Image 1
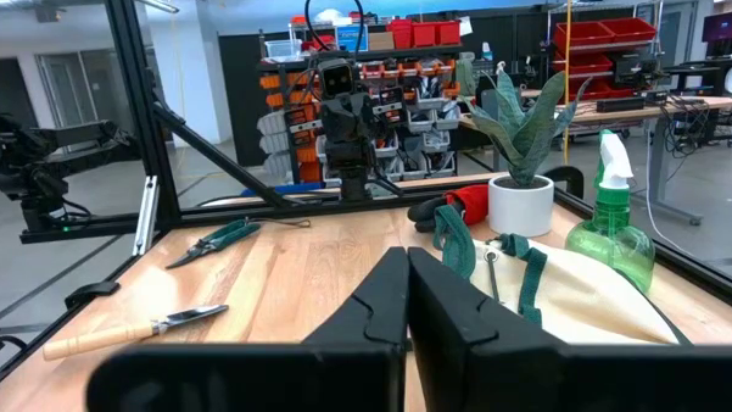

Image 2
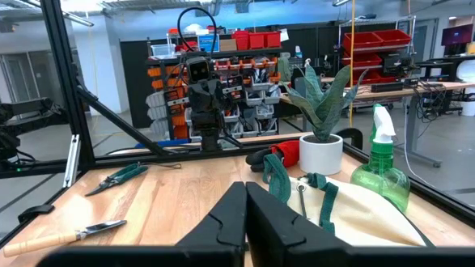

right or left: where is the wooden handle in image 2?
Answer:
Left
